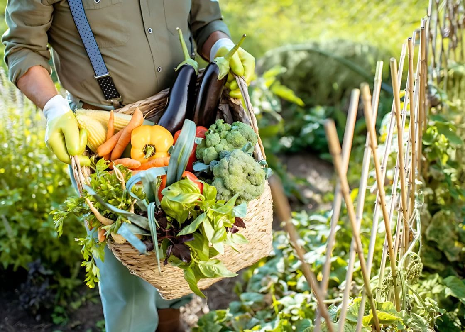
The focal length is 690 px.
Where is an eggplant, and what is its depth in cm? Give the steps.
Location: (181, 93)
Edge pixels: (172, 134), (182, 31)
Apparent size = sqrt((182 - 172)^2 + (134 - 31)^2) = 103 px
True size: about 22.6 cm
Distance = focal length * true size / apparent size = 690 * 22.6 / 103 = 151.4 cm
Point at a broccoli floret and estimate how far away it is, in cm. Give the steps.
Location: (224, 140)
Edge pixels: (195, 151), (252, 129)
Apparent size = sqrt((252 - 195)^2 + (151 - 129)^2) = 61 px
True size: about 12.1 cm
Distance = focal length * true size / apparent size = 690 * 12.1 / 61 = 136.9 cm
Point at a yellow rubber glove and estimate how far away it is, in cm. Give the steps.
Location: (64, 131)
Edge pixels: (51, 98), (81, 165)
Apparent size = sqrt((81 - 51)^2 + (165 - 98)^2) = 73 px
True size: about 14.3 cm
Distance = focal length * true size / apparent size = 690 * 14.3 / 73 = 135.2 cm
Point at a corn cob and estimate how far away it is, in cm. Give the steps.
Location: (101, 125)
Edge pixels: (79, 127), (151, 121)
Apparent size = sqrt((151 - 79)^2 + (127 - 121)^2) = 72 px
True size: about 15.1 cm
Distance = focal length * true size / apparent size = 690 * 15.1 / 72 = 144.7 cm
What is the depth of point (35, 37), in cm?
142.4
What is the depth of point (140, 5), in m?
1.483
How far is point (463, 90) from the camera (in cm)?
191.5
